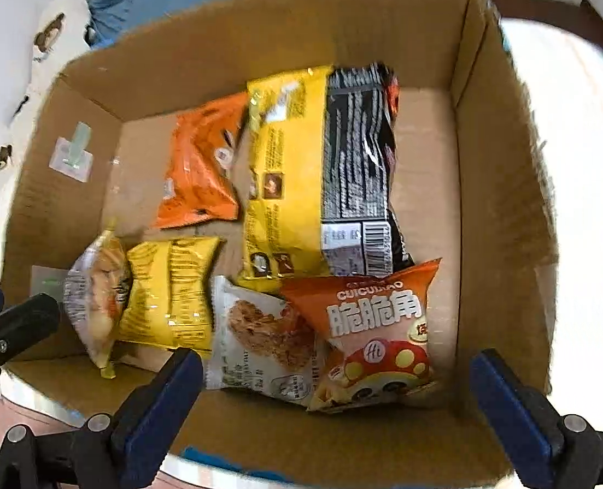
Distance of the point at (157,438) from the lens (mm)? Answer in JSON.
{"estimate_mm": 76}
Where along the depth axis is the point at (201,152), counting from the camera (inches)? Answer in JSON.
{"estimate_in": 11.4}
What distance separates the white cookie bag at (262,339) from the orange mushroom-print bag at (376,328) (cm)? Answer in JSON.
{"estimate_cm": 8.8}
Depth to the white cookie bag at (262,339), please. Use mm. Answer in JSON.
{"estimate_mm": 249}
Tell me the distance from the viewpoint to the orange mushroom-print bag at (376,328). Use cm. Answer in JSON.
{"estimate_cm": 21.4}
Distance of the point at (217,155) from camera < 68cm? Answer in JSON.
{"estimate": true}
